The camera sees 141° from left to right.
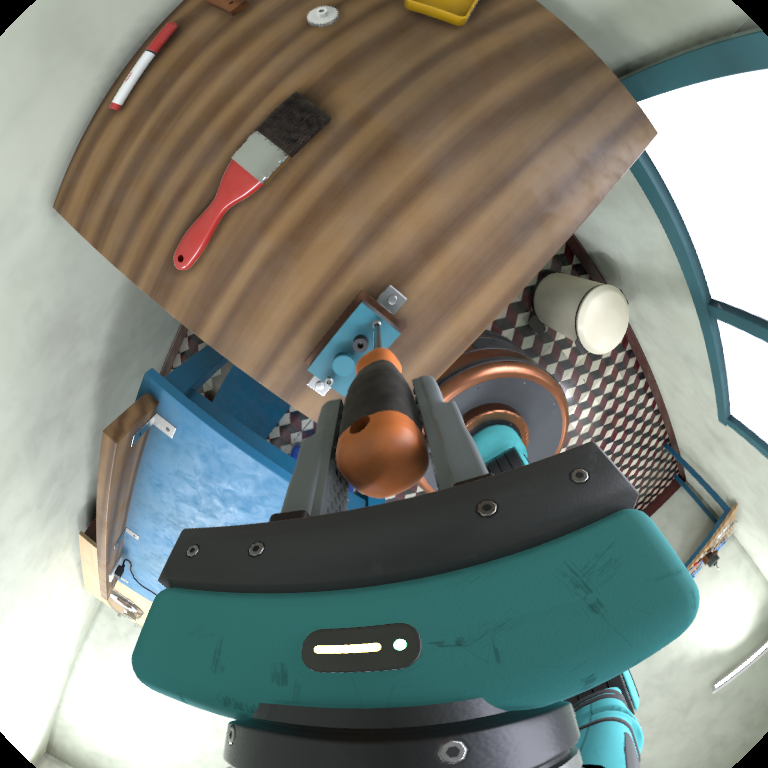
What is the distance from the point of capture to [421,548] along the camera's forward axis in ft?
0.168

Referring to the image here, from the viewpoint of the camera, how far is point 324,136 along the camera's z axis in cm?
23.5

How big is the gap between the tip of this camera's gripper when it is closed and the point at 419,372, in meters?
0.200

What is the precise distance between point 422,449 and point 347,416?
0.111 feet

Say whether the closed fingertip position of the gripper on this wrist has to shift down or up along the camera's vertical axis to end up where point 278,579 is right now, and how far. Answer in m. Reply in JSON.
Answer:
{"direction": "down", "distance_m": 0.028}

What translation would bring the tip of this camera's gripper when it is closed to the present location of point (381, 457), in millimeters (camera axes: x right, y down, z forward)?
(0, 13, -53)

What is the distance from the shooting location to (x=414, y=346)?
334mm

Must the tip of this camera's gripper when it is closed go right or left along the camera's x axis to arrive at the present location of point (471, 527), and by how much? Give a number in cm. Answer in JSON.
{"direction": "right", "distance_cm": 1.7}

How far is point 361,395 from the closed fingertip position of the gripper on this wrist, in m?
0.025

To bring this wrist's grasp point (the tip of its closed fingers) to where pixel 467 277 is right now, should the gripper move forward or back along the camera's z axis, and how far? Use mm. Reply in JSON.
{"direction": "forward", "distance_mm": 150}

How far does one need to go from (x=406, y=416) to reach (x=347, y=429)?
22 millimetres

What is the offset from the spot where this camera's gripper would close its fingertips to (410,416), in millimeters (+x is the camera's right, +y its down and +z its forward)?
(11, 1, -39)

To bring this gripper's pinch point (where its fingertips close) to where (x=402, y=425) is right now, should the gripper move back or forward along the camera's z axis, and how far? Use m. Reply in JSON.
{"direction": "back", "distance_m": 0.049}

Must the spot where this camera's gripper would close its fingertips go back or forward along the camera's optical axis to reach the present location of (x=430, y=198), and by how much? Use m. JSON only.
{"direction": "forward", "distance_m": 0.115}

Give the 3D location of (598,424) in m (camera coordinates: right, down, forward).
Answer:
(1.231, 0.233, 1.492)

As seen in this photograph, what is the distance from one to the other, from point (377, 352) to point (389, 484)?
9.1 centimetres

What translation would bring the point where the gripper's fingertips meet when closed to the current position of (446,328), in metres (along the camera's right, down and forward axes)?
(0.068, -0.070, 0.173)

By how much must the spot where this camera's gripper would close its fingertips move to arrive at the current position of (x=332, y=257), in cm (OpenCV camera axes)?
(-5.0, -13.6, 13.8)

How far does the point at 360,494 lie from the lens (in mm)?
674

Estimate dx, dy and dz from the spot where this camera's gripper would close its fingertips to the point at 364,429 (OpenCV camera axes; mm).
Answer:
(-5, 5, -48)
